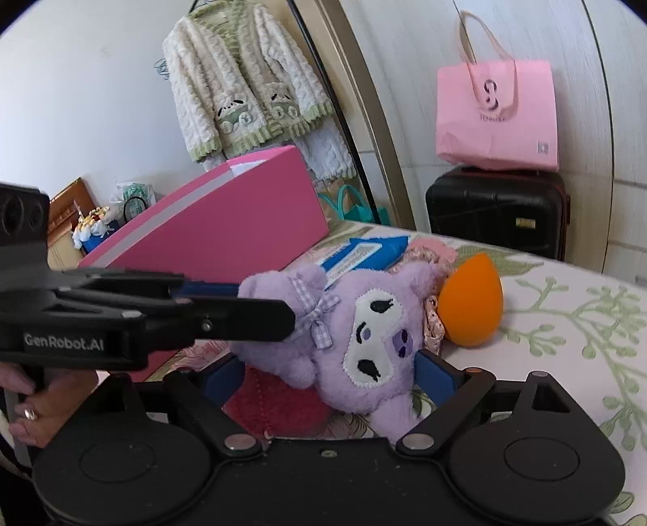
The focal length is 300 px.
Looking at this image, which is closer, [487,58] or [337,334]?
[337,334]

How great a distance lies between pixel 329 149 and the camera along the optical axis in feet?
3.811

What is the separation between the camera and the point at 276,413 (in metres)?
0.145

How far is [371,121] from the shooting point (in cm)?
104.7

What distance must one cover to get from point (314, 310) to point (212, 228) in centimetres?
17.1

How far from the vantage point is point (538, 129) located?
45.4 cm

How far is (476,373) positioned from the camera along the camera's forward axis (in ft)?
0.294

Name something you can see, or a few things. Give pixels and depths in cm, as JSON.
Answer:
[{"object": "floral cover", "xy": [566, 308], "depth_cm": 14.8}, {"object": "fuzzy cardigan", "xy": [247, 85], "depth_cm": 87.0}]

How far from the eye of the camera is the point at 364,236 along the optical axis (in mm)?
308

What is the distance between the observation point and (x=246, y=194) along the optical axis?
0.271 m

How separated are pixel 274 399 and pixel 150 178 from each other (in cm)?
158.1

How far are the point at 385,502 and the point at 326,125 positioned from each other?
1261 mm

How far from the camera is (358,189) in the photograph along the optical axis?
1.288 meters

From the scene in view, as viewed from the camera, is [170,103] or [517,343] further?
[170,103]

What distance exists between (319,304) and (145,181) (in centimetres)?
158.1

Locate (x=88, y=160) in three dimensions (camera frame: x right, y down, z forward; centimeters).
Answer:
(-120.7, -63.1, 105.4)

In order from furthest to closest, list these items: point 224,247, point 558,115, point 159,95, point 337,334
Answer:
1. point 159,95
2. point 558,115
3. point 224,247
4. point 337,334

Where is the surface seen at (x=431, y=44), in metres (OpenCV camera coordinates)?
(0.280, -0.657, 0.584)
